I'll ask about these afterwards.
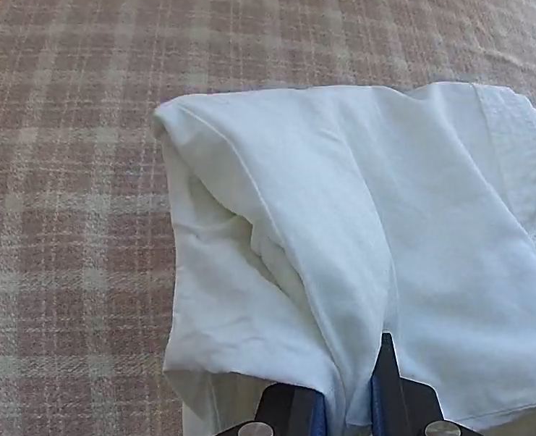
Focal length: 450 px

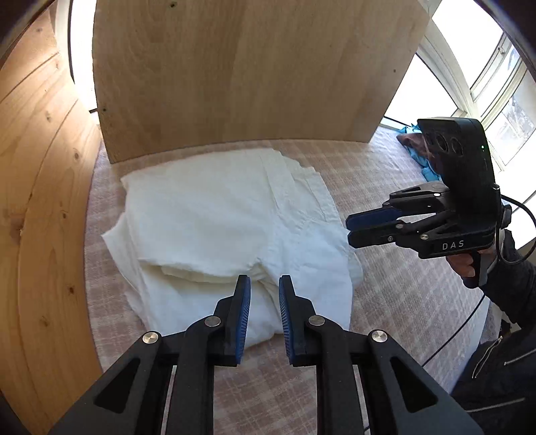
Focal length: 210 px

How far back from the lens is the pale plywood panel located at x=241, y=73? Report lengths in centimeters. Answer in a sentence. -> The camera sees the pale plywood panel located at x=241, y=73 at a depth of 21.4 cm.
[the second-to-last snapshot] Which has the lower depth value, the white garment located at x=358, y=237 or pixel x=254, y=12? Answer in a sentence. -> The nearer to the camera, of the white garment located at x=358, y=237 and pixel x=254, y=12, is the white garment located at x=358, y=237.
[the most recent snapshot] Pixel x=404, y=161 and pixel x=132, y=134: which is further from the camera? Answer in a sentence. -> Comparing pixel x=132, y=134 and pixel x=404, y=161, the more distant object is pixel x=404, y=161.
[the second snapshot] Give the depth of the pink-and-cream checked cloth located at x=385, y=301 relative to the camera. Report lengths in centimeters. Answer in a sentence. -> From the lens, the pink-and-cream checked cloth located at x=385, y=301 is about 24.4 cm away.
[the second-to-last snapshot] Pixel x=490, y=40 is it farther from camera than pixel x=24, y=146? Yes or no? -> yes
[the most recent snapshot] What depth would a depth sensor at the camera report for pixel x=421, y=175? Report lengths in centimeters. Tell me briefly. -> Looking through the camera, pixel x=421, y=175 is about 47.8 cm away.
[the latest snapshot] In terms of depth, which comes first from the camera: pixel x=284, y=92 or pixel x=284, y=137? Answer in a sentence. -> In the depth comparison of pixel x=284, y=92 and pixel x=284, y=137, the closer one is pixel x=284, y=92.
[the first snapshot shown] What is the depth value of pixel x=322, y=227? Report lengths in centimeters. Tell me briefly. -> Pixel x=322, y=227 is at a depth of 11.2 cm.
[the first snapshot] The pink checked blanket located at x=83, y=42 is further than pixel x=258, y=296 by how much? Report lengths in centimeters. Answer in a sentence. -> Relative to the camera, the pink checked blanket located at x=83, y=42 is deeper than pixel x=258, y=296 by 13.0 cm.
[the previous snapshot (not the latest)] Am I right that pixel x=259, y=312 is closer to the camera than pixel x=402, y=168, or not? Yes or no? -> yes
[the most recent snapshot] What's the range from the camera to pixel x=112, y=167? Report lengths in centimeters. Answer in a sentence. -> From where the picture was taken, pixel x=112, y=167 is about 22.6 cm away.
